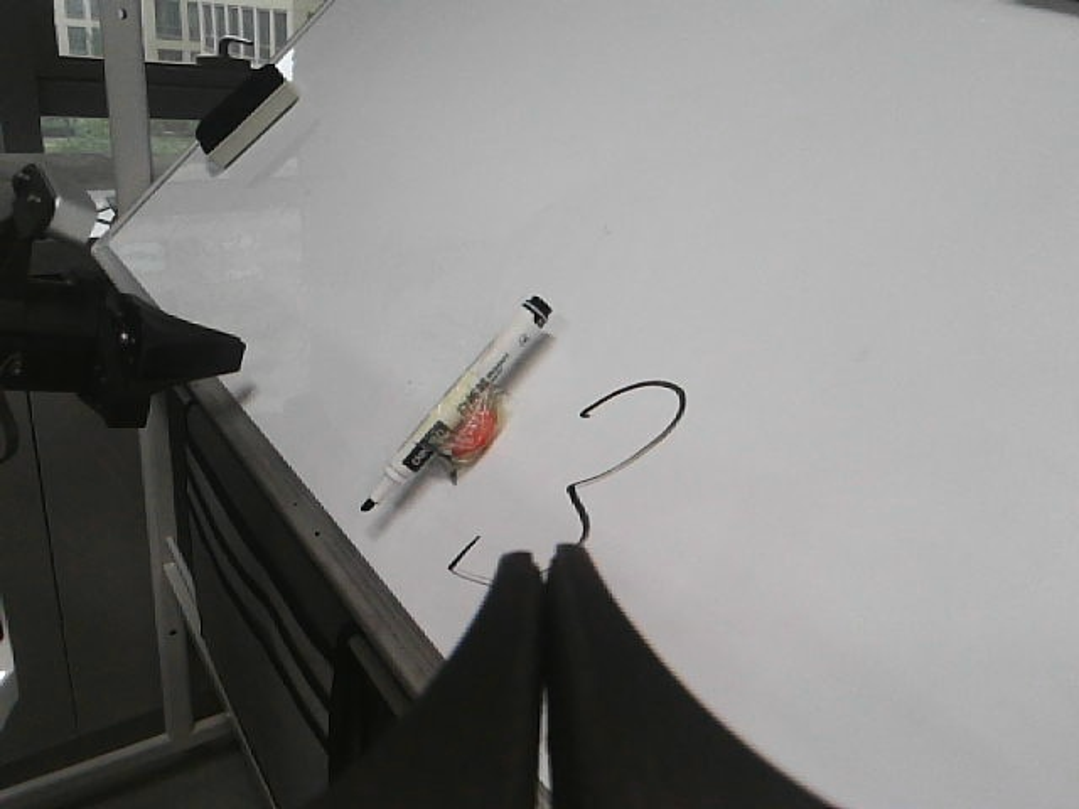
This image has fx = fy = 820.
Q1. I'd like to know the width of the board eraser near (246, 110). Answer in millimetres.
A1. 52 mm

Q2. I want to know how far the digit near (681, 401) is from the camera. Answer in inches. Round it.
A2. 14 in

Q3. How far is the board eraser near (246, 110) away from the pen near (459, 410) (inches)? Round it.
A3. 22 in

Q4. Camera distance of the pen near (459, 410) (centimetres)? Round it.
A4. 41 cm

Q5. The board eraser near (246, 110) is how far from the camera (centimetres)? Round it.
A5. 81 cm

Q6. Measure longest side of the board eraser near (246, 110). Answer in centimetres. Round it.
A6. 11 cm

